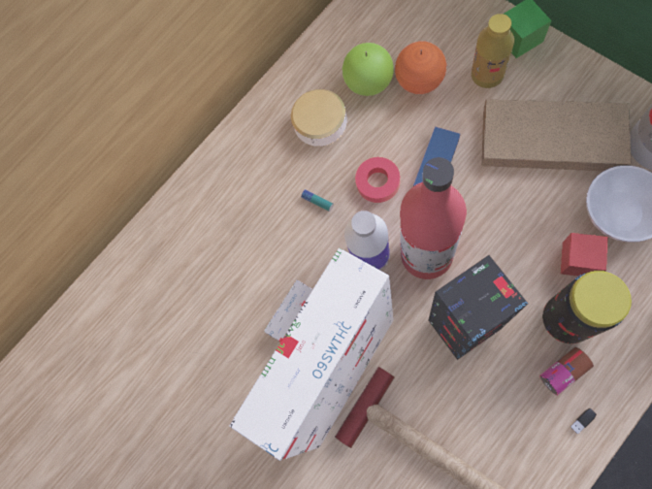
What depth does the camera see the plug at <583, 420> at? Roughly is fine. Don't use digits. seventy-seven centimetres
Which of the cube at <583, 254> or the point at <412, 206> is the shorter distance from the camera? the point at <412, 206>
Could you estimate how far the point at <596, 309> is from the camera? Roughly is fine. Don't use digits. sixty-seven centimetres
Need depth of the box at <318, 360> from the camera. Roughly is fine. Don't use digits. fifty-seven centimetres
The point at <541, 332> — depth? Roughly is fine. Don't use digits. eighty-one centimetres
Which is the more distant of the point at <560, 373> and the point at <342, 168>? the point at <342, 168>
